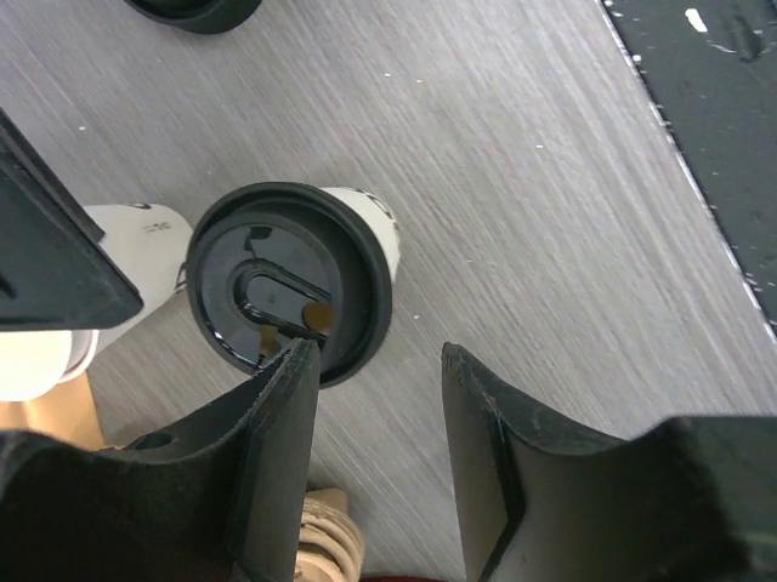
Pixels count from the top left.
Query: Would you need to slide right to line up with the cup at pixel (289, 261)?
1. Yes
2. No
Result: 2
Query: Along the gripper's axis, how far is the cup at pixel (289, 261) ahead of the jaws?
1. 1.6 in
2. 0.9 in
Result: 1
